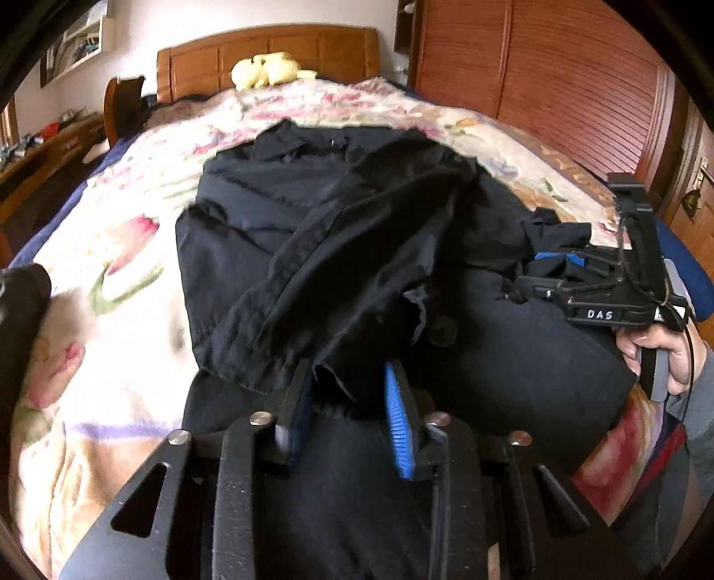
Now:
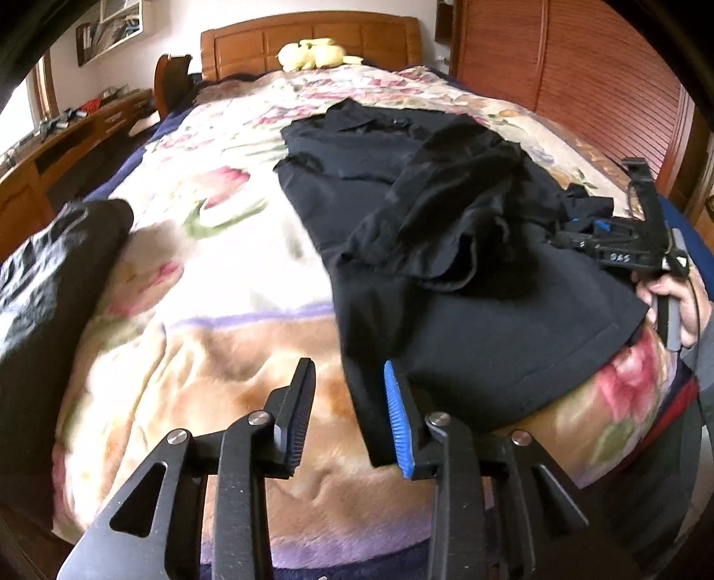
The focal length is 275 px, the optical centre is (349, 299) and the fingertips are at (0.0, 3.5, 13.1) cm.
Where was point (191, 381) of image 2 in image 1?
[80, 501]
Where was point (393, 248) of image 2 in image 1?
[252, 355]
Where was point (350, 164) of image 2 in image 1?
[255, 210]
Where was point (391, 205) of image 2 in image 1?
[263, 284]
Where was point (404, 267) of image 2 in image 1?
[266, 382]
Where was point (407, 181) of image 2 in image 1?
[298, 236]
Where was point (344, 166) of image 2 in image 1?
[249, 213]
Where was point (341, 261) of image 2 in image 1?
[199, 374]
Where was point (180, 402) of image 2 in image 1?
[73, 521]
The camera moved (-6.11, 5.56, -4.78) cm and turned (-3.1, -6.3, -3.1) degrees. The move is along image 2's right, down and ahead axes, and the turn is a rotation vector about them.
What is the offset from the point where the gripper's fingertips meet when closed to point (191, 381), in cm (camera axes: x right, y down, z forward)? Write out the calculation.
Same point in image 1: (80, 501)
Lens distortion: too large to triangulate
Depth by eye ≈ 12.8 cm
Right of the camera ≈ -8.7 cm
Down from the camera ≈ 4.5 cm
Offset = (right, down, depth) − fingertips = (-8.7, 4.5, 12.8) − (0.0, 3.5, 13.1) = (-8.7, 1.0, -0.3) cm
Between the fingers? no
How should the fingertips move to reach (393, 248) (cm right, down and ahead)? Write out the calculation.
Same point in image 1: (252, 355)
Lens distortion: small
With the camera's turn undone = (252, 355) rotated by (3.1, 6.3, 3.1) degrees = (283, 334)
Disparity in x = 283 − 393 = -110 px
Pixels from centre = 283 − 349 = -66 px
Depth = (focal length × move right − pixels from centre × move ahead) ÷ disparity = (275 × (-6.11) − (-66) × (-4.78)) ÷ (-110) = (-1680.25 − 315.48) ÷ (-110) = -1995.73 ÷ (-110) = 18.1 cm
Right of the camera = (x − centre x) × depth ÷ focal length = (393 − 349) × 18.1 ÷ 275 = 2.9 cm
Down from the camera = (y − centre y) × depth ÷ focal length = (248 − 299) × 18.1 ÷ 275 = -3.4 cm
Offset = (right, down, depth) − fingertips = (2.9, -3.4, 18.1) − (0.0, 3.5, 13.1) = (2.9, -6.9, 5.0) cm
Between the fingers? no
